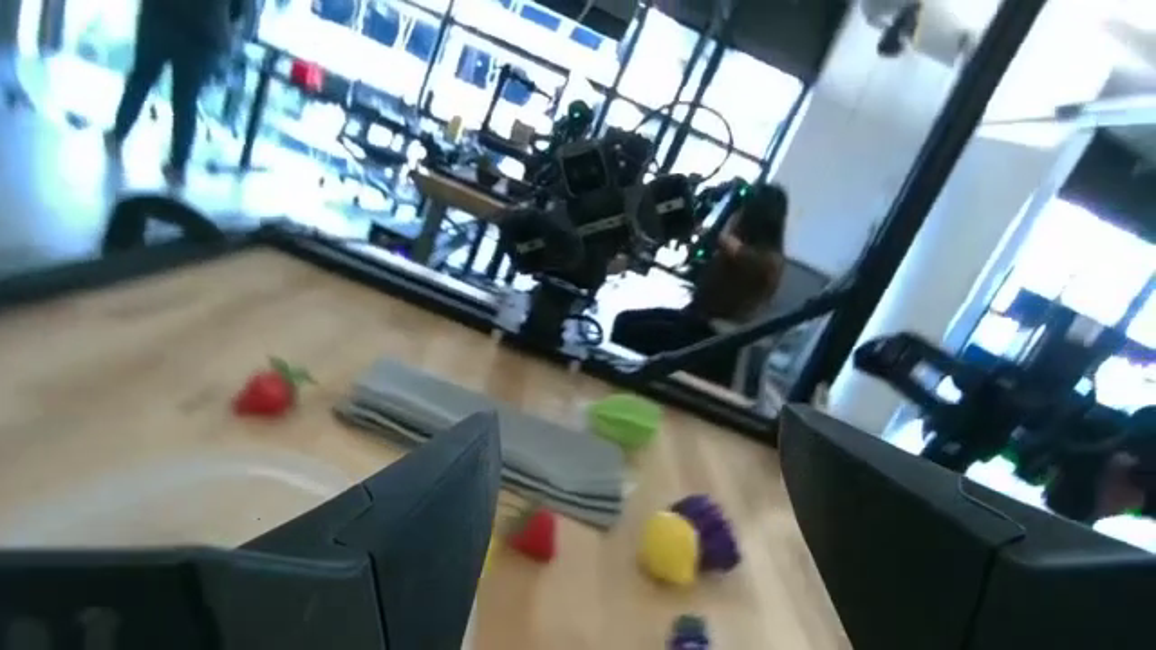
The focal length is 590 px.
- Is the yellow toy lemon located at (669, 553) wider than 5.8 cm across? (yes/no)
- no
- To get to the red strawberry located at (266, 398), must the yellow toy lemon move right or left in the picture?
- left
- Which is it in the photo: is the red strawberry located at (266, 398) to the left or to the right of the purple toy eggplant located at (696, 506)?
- left
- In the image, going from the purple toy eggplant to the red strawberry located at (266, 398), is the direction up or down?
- up
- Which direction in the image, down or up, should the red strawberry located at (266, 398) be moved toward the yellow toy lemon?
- down
